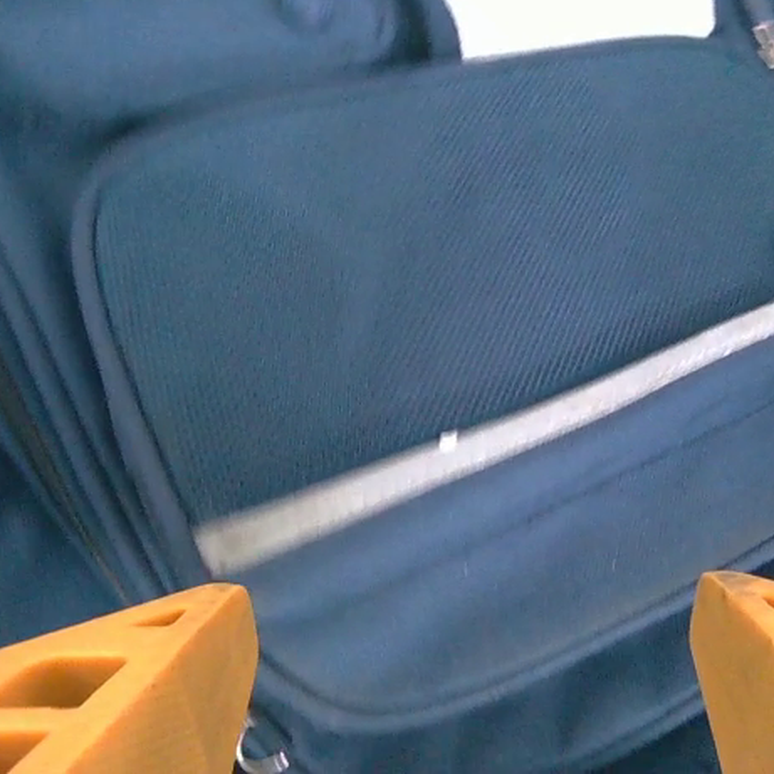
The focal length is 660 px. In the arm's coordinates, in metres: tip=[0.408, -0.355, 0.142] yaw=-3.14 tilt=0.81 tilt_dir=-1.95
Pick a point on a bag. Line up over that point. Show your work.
Bag: pixel (403, 338)
Spot straight below the gripper: (377, 587)
Gap right in the image ≈ 0.004 m
Gap up in the image ≈ 0.056 m
Image right, in the arm's axes = (cos(yaw), sin(yaw)) = (cos(-3.14), sin(-3.14)) = (-1.000, -0.002)
Image up, in the arm's axes = (-sin(yaw), cos(yaw)) = (0.002, -1.000)
Move = gap right · image right + gap up · image up = 0.004 · (-1.000, -0.002) + 0.056 · (0.002, -1.000) = (-0.004, -0.056) m
New position = tip + move = (0.408, -0.355) + (-0.004, -0.056) = (0.404, -0.411) m
Distance to move = √((-0.004)² + (-0.056)²) = 0.056 m
Already lined up (within 0.02 m)? 0.056 ≥ 0.02, so no
